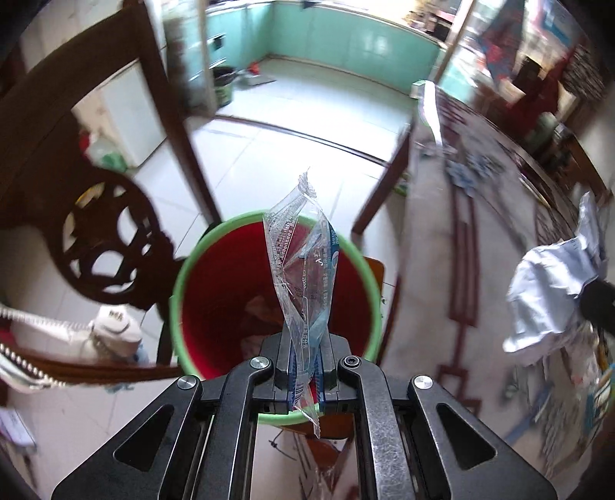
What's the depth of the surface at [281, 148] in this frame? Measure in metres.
around 1.268 metres
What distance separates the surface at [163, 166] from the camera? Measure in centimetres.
around 113.9 centimetres
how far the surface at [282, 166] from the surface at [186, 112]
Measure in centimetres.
around 93.3 centimetres
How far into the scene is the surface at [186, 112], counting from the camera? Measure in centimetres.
around 133.8 centimetres
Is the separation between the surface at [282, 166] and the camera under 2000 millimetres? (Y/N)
Y
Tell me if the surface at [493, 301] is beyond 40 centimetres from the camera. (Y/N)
N
